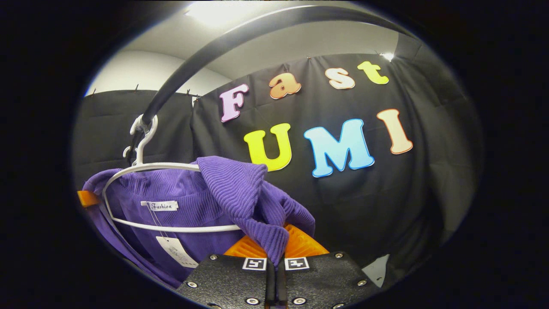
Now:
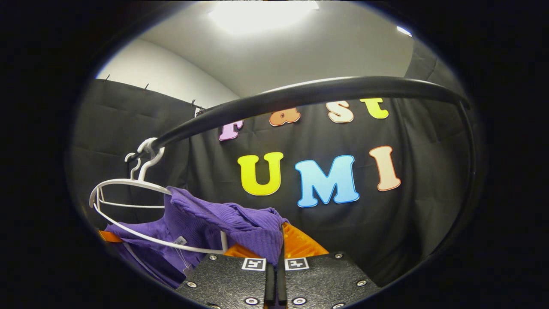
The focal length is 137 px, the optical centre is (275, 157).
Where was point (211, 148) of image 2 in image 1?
[215, 132]
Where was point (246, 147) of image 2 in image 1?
[250, 123]
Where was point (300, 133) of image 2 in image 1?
[304, 102]
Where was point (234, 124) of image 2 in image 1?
[234, 104]
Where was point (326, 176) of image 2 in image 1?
[337, 142]
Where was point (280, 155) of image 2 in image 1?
[287, 126]
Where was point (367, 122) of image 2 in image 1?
[369, 87]
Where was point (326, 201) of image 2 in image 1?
[341, 168]
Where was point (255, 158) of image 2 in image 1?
[262, 132]
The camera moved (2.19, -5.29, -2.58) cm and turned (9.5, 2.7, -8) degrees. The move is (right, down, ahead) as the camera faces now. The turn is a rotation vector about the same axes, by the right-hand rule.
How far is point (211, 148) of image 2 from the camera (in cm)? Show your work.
Same point in image 1: (215, 132)
Lens distortion: too large to triangulate
Depth ≈ 105.0 cm
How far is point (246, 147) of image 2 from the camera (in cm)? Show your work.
Same point in image 1: (250, 123)
Lens distortion: too large to triangulate
Depth ≈ 98.7 cm
